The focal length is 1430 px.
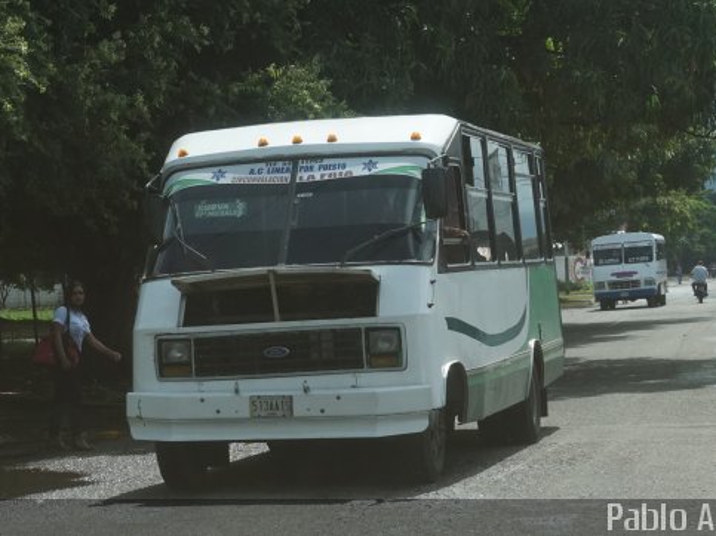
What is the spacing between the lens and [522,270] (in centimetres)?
1341

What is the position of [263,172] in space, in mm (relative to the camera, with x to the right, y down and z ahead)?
(-723, -729, 10890)

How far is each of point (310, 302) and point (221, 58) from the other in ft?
30.2

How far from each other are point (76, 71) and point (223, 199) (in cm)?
468

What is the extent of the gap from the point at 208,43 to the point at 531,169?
471 cm

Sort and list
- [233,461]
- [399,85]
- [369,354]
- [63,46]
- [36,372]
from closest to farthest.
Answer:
[369,354] < [233,461] < [63,46] < [399,85] < [36,372]

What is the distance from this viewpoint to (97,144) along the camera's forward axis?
15.7 metres

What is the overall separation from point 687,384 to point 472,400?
958 cm

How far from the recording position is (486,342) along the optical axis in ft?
38.3

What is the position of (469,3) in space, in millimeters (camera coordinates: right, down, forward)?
(1572, -3740, 20206)

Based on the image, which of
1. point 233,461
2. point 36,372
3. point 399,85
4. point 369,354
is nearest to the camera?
point 369,354

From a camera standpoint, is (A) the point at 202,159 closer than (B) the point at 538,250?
Yes

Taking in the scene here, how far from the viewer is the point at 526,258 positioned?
541 inches

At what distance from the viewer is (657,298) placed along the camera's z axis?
56.0m

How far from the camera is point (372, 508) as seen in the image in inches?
368

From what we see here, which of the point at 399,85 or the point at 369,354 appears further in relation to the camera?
the point at 399,85

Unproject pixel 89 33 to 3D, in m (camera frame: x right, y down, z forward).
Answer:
(-2.98, -2.61, 15.89)

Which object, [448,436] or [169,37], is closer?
[448,436]

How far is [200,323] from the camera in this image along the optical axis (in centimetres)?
1033

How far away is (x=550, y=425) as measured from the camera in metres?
15.0

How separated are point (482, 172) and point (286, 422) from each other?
3.34 meters

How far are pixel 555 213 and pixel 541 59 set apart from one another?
22043 mm

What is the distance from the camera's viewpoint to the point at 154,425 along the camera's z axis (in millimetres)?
10341
